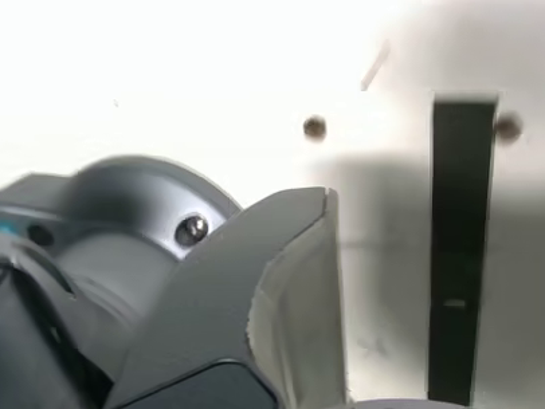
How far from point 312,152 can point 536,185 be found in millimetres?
78

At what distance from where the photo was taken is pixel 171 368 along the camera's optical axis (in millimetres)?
75

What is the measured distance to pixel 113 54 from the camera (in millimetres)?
199

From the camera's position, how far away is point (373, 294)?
0.687ft

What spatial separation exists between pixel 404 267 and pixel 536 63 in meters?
0.086

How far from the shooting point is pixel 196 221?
204mm

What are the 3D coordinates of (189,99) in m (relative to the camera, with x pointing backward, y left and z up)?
(-0.197, 0.029, 0.038)

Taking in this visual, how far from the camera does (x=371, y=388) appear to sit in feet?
0.766

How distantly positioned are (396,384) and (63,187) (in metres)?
0.165

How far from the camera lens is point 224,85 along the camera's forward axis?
0.623 feet

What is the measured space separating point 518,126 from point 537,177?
19mm

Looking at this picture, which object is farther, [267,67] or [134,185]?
[134,185]

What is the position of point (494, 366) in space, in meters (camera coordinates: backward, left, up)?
(-0.206, -0.093, -0.068)

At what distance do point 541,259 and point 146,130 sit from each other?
0.509 feet

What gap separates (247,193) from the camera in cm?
20.7

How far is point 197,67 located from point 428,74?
0.261ft

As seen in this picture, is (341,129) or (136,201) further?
(136,201)

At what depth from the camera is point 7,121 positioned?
0.753ft

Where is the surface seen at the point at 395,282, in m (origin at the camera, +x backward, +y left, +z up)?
(-0.204, -0.049, -0.031)

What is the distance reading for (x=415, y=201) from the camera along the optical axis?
18.5 centimetres
